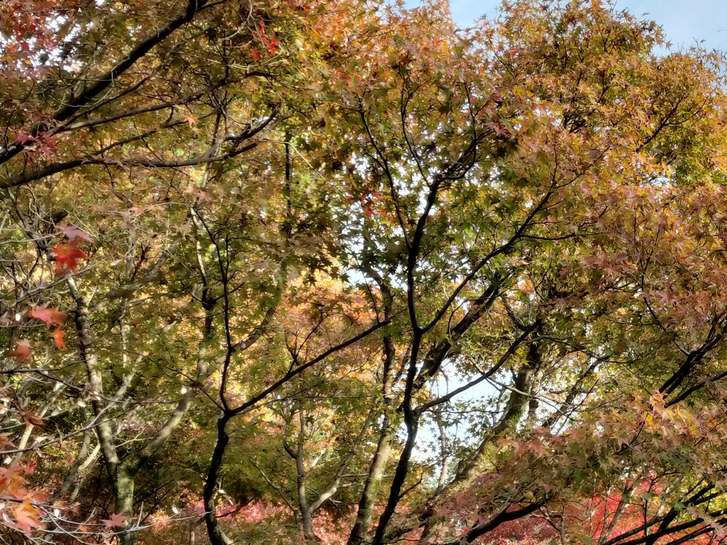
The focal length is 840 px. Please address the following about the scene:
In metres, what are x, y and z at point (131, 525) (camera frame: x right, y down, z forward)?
(-1.40, 1.57, 6.08)

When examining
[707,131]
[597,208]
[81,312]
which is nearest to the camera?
[597,208]

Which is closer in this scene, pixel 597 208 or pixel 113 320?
pixel 597 208

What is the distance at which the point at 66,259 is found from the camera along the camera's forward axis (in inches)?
135

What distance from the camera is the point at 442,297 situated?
6625 mm

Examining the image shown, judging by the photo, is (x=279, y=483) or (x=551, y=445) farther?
(x=279, y=483)

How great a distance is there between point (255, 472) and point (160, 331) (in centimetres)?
170

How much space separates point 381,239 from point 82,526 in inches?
128

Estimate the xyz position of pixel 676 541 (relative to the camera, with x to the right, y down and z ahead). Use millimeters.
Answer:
(2319, 1981, 6157)

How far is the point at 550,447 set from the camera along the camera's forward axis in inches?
234

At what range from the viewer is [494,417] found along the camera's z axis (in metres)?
7.82

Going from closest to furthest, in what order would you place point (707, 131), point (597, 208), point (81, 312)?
point (597, 208), point (81, 312), point (707, 131)

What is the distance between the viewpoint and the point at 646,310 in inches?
242

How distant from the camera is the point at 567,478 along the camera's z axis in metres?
6.04

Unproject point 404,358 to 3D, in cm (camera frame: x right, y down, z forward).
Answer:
(40, 72, 750)

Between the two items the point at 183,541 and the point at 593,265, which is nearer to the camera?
the point at 593,265

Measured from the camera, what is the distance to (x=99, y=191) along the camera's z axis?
7198mm

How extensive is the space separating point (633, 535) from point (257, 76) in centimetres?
457

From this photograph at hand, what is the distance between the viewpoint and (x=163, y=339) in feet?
28.4

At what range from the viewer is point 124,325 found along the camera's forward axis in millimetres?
8407

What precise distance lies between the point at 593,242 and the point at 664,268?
570mm

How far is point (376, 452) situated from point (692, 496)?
274 cm

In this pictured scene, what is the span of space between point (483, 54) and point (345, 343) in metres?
2.31
